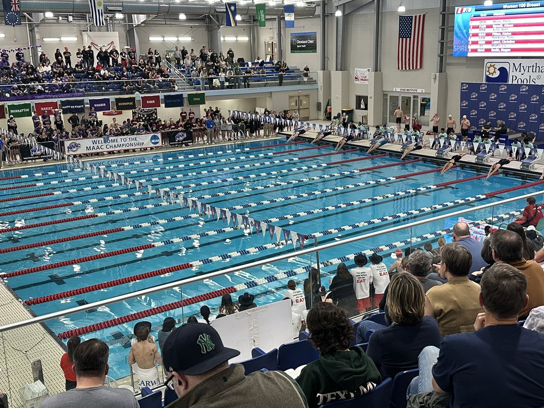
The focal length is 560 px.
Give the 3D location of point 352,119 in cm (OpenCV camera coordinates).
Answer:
(424, -440, 2931)

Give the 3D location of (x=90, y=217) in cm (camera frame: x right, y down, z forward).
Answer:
(-437, 31, 1363)

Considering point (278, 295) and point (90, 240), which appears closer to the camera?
point (278, 295)

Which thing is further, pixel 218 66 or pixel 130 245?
pixel 218 66

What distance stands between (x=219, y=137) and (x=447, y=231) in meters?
19.1

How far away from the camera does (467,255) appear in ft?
10.7

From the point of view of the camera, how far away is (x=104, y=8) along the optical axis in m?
23.9

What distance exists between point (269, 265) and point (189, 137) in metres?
18.6

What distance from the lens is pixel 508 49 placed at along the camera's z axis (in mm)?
20968

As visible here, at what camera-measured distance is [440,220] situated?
237 inches

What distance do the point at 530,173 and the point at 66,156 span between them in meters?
15.7

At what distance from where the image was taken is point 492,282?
85.9 inches

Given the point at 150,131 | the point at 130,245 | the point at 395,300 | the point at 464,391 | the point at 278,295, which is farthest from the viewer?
the point at 150,131

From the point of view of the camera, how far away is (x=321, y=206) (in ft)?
46.0

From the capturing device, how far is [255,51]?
35480 mm

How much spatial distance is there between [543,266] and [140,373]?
11.5ft

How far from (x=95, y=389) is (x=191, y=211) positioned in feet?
37.6

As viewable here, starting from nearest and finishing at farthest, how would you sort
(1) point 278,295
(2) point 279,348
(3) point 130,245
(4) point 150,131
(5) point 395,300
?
(5) point 395,300 → (2) point 279,348 → (1) point 278,295 → (3) point 130,245 → (4) point 150,131

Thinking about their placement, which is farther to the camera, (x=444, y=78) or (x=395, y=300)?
(x=444, y=78)

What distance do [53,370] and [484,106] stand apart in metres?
20.7

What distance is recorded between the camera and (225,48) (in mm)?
34278

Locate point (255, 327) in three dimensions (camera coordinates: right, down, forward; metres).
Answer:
(-0.14, 1.08, 4.88)

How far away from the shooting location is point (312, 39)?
30.3 m
